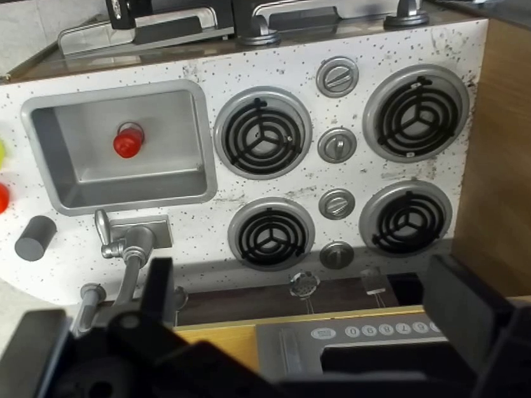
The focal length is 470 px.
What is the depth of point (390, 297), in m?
0.696
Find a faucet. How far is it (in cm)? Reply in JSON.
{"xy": [131, 247], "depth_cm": 65.4}
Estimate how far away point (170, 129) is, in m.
0.701
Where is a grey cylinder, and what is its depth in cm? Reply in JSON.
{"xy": [41, 230], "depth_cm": 67.7}
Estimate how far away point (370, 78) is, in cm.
59.0
